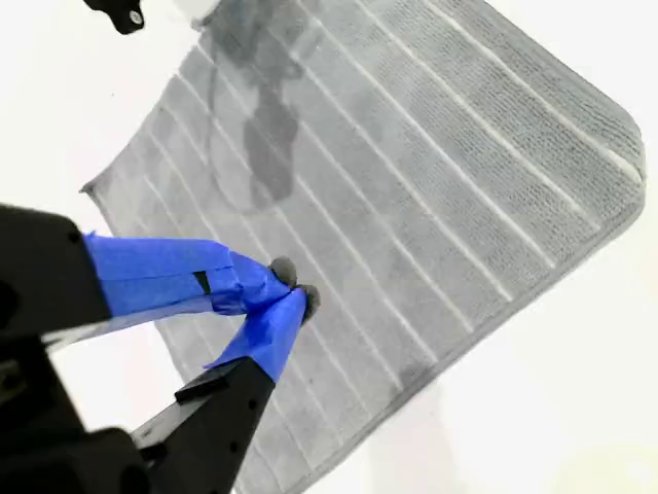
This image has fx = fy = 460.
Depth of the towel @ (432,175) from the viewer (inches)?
9.2
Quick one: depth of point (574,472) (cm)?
20.0
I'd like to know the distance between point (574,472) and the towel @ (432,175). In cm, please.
14.7
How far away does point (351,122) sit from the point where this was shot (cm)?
25.6
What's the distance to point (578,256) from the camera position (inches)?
7.9
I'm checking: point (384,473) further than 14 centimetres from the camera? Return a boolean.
true
